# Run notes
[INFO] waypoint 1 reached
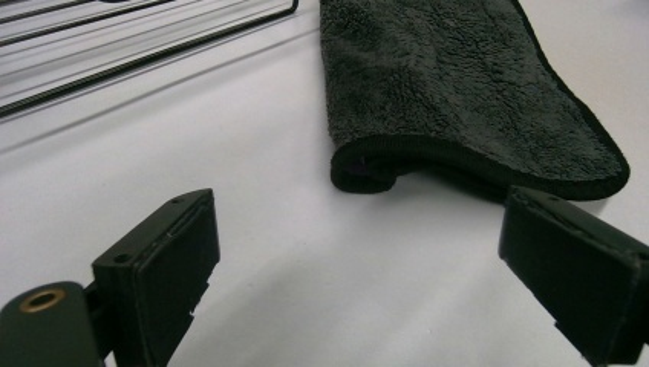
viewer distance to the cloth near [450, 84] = 177 mm
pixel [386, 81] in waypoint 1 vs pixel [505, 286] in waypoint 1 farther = pixel [386, 81] in waypoint 1
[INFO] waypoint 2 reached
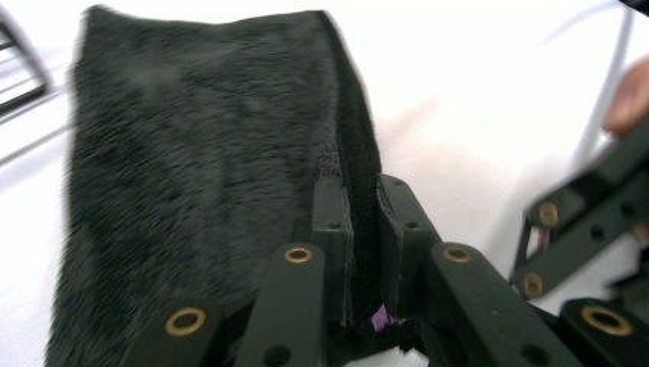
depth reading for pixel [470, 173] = 206 mm
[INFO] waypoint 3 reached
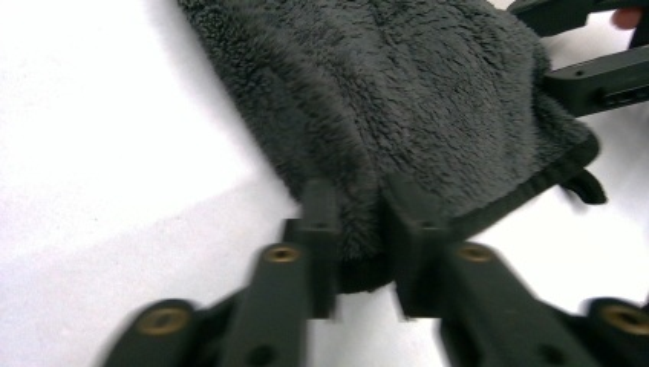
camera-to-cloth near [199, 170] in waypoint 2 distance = 125 mm
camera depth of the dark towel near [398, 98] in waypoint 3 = 121 mm
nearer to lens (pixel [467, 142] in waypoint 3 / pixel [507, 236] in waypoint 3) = pixel [467, 142] in waypoint 3
